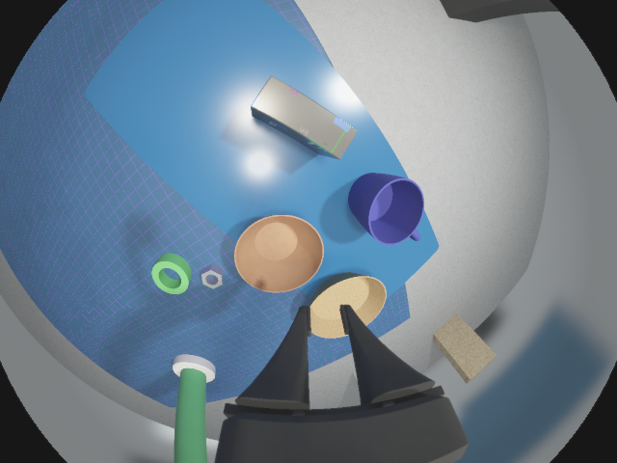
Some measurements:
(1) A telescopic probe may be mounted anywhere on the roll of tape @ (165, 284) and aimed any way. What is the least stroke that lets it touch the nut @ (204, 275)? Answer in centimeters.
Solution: 1.7
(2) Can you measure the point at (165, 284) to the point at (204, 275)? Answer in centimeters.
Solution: 6.0
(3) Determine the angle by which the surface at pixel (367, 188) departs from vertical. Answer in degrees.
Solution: 4
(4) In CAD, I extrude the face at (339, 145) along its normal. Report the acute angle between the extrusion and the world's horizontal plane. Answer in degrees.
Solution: 90
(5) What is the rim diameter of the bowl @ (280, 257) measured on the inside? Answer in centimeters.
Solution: 9.2
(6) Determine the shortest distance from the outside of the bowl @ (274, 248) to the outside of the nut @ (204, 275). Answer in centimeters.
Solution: 4.0
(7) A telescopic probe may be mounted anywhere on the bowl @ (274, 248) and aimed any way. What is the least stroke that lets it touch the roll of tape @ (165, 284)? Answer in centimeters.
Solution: 7.4
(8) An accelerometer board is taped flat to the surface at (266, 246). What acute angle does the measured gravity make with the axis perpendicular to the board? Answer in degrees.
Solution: 0
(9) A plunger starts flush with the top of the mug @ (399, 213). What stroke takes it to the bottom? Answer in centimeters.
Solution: 5.4
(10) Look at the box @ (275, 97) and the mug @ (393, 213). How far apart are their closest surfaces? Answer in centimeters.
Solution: 5.0
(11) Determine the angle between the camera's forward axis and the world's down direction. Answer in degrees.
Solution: 29
